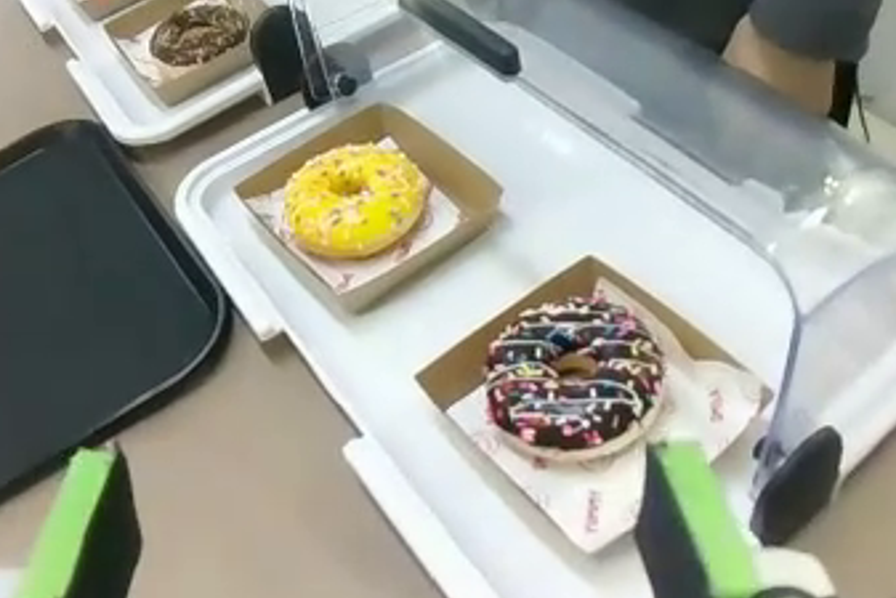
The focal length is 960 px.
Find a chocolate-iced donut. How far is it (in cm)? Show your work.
Pixel: (575, 376)
Edges: (487, 378), (663, 378)
Span in the image = 663 - 487 = 176 px
Actual span: about 8.8 cm
Distance = focal length * actual span / span in the image = 960 * 8.8 / 176 = 48.0 cm
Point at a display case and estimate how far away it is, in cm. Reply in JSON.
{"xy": [783, 248], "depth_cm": 32.1}
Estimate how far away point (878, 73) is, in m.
1.810
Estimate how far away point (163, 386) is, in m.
0.554
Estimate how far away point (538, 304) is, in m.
0.514
